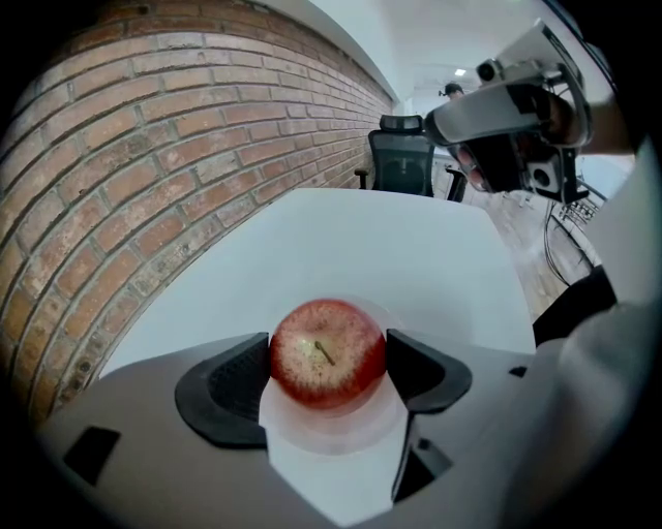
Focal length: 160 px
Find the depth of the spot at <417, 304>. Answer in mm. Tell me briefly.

The camera is 194 millimeters from the spot at <417, 304>.

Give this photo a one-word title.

Apple

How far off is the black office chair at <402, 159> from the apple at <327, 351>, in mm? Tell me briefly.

Best guess: 1240 millimeters.

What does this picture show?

A gripper holds a red apple over a white table beside a brick wall, with a black office chair and another device held by a hand in the background.

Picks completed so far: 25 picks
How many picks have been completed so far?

25 picks have been completed so far.

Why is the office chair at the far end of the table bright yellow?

The office chair isn't yellow; it's black.

